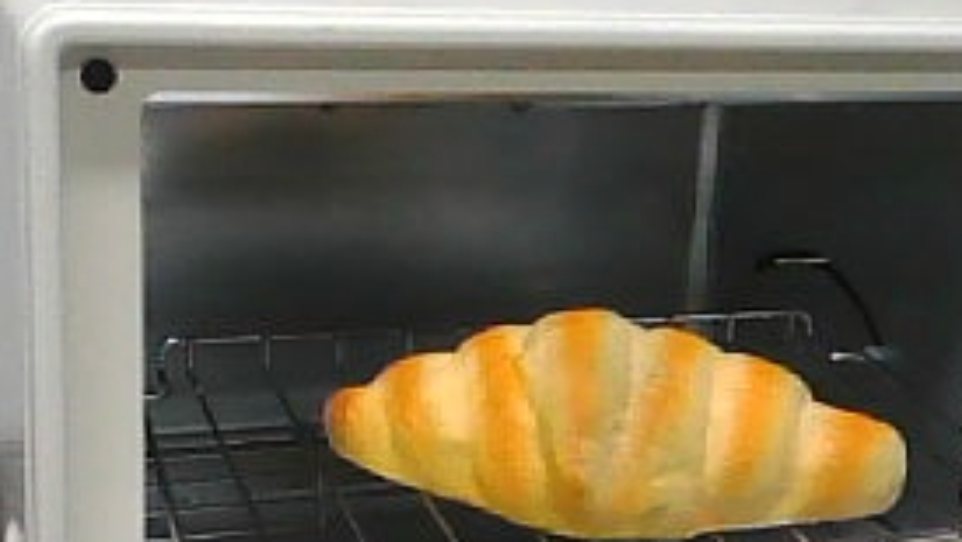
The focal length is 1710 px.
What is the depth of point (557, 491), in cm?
43.7
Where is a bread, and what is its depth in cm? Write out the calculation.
Position in the image: (582, 424)
Opposite edges: (327, 423), (879, 423)
Size in the image = 879 − 327 = 552 px
Real size ≈ 15.2 cm
Distance = focal length × real size ÷ size in the image = 1710 × 15.2 ÷ 552 = 47.1 cm
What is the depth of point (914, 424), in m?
0.563
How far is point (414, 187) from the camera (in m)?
0.687
